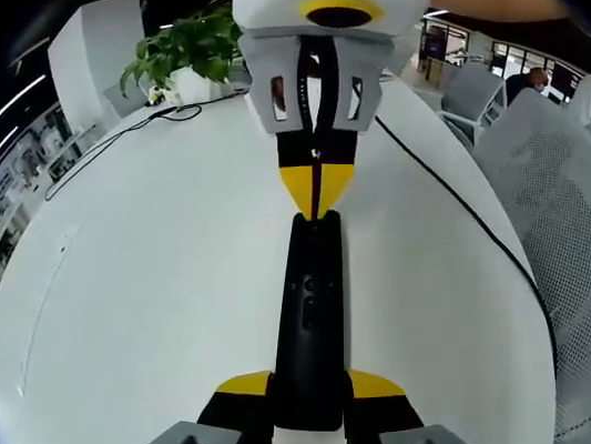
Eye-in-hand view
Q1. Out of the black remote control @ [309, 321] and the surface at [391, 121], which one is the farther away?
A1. surface at [391, 121]

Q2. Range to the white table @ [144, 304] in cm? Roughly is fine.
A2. 16

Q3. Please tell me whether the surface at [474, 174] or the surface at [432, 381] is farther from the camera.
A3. surface at [474, 174]

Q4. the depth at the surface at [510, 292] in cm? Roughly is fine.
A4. 13

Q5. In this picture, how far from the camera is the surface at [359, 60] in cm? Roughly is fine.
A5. 11

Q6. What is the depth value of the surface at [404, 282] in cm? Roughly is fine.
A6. 15

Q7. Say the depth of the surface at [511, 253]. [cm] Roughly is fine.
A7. 16

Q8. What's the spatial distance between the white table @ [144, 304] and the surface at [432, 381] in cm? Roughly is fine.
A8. 23

